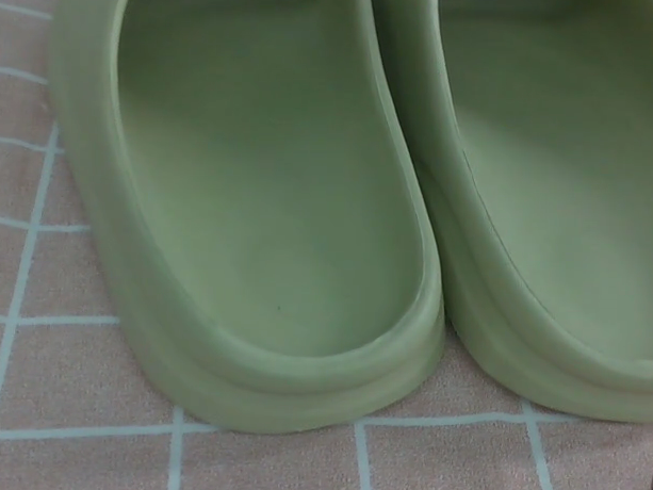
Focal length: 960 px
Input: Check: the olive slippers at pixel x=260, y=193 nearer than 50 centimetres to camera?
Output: yes
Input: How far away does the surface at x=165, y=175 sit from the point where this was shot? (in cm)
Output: 29.8 centimetres
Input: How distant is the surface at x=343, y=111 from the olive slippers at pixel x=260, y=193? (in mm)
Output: 37 millimetres
